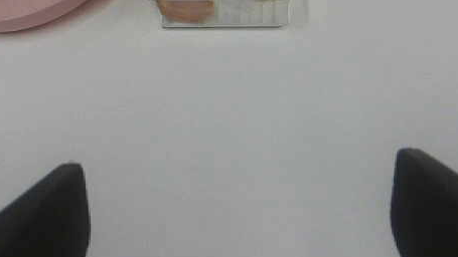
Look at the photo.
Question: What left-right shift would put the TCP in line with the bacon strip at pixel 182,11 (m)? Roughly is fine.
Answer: 0.04 m to the left

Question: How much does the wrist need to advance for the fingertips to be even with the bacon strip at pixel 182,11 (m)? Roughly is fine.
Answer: 0.35 m

